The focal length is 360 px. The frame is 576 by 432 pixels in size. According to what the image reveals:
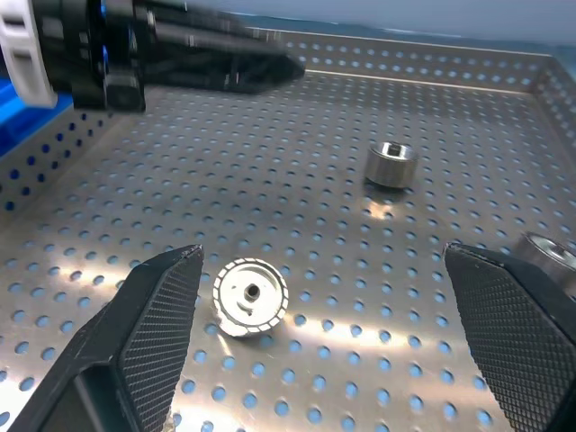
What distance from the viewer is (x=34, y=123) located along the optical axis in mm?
267

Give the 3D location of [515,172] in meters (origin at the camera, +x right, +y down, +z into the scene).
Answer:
(0.217, -0.039, 0.328)

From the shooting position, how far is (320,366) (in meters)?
0.196

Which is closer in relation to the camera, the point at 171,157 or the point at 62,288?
the point at 62,288

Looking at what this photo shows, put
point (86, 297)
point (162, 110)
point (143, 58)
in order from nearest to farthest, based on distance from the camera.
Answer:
point (143, 58) < point (86, 297) < point (162, 110)

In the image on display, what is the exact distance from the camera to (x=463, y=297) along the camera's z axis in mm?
92

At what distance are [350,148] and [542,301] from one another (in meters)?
0.292

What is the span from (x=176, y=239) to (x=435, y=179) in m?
0.226

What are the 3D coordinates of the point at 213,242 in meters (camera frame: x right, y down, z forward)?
(-0.048, 0.020, 0.252)

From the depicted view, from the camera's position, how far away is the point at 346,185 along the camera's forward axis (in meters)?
0.305

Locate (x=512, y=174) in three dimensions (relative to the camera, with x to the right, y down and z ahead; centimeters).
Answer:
(21.3, -3.7, 32.6)

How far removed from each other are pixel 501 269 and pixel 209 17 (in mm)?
161

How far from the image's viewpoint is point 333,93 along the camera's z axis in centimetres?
42.5

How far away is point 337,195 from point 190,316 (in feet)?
0.722

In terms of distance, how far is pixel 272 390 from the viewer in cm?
18.6

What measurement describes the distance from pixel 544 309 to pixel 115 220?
26.3cm

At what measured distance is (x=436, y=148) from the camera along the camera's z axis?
352 mm

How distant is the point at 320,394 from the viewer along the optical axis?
0.609 feet

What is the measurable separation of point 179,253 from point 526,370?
79 millimetres

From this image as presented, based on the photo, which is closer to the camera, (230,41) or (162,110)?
(230,41)

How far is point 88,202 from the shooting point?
0.277 m

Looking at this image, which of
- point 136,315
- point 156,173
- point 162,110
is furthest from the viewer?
point 162,110
